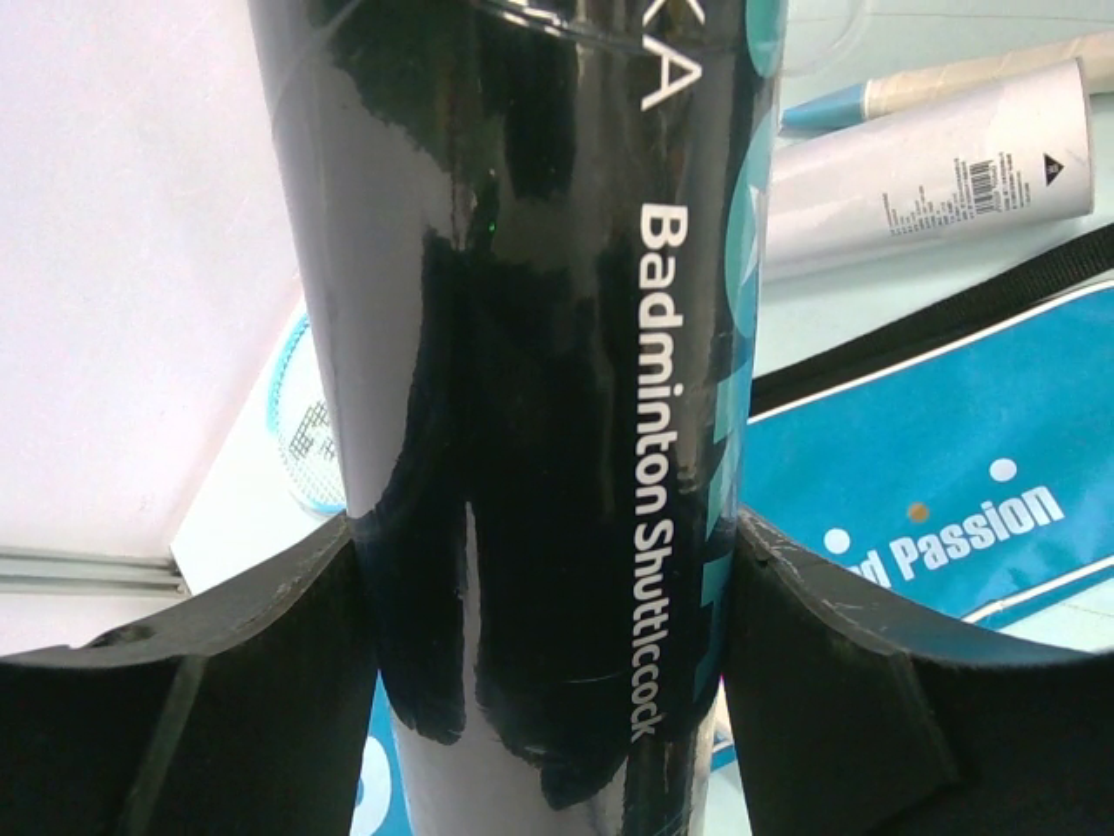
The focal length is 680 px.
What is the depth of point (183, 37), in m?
0.543
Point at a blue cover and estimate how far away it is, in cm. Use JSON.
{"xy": [949, 478], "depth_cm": 30.2}
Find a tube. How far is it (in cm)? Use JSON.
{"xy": [993, 157], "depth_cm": 28.1}
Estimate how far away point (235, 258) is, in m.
0.648
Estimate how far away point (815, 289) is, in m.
0.372
